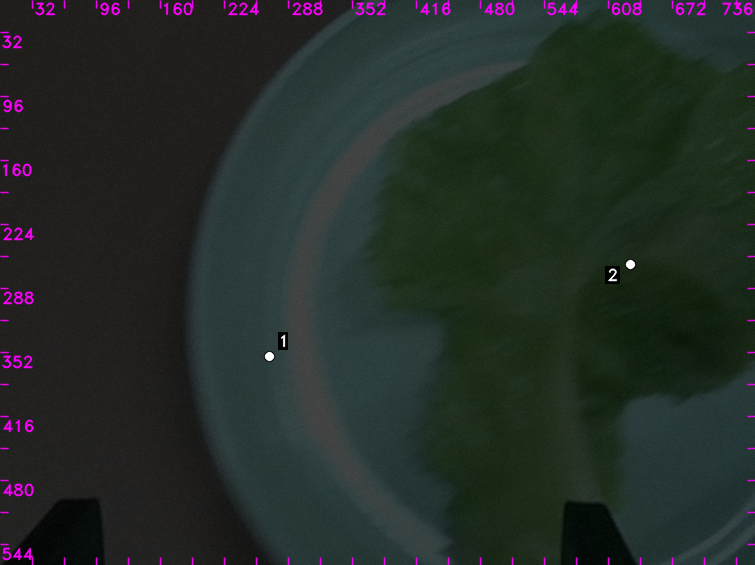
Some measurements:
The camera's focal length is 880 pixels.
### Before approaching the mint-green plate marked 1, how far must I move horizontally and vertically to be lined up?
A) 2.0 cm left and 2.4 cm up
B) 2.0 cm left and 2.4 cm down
A) 2.0 cm left and 2.4 cm up

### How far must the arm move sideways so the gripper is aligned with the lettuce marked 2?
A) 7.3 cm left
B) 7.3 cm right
B) 7.3 cm right

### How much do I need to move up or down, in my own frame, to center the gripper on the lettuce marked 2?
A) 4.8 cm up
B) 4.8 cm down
A) 4.8 cm up

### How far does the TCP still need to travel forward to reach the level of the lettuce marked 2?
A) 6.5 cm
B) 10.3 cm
A) 6.5 cm

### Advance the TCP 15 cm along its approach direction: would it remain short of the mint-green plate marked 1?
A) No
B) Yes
A) No

